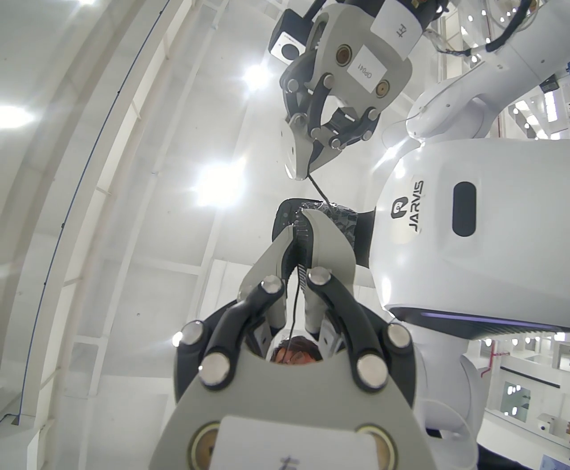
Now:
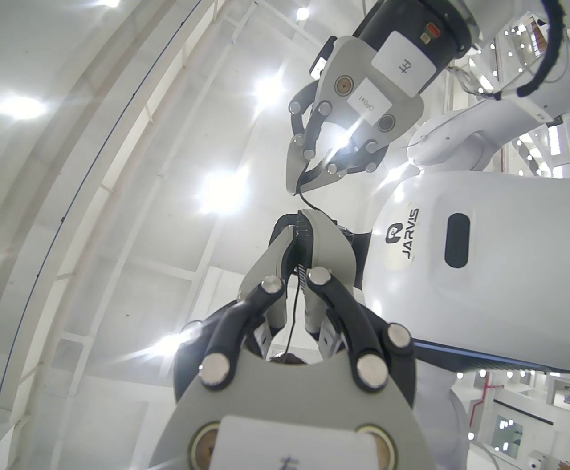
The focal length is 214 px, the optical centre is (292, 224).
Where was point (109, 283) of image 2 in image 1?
[116, 284]
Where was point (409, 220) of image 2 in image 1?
[414, 192]
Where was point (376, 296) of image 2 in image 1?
[384, 272]
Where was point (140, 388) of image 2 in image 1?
[158, 382]
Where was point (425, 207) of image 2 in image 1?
[430, 178]
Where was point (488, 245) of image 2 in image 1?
[494, 211]
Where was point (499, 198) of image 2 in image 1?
[503, 163]
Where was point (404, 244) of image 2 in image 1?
[410, 217]
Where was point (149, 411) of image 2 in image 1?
[169, 403]
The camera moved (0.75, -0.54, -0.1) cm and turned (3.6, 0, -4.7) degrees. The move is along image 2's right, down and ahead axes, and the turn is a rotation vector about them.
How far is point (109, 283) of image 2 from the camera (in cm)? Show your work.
Same point in image 1: (116, 284)
Lens distortion: too large to triangulate
Estimated depth ≈ 476.4 cm
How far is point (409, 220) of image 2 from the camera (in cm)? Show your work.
Same point in image 1: (414, 192)
Lens distortion: small
Without the rotation = (414, 192) rotated by (-3.6, 0, 4.7) degrees = (415, 216)
Parallax in x = 415 − 409 = 6 px, too small to triangulate
Estimated depth ≈ 29.9 cm
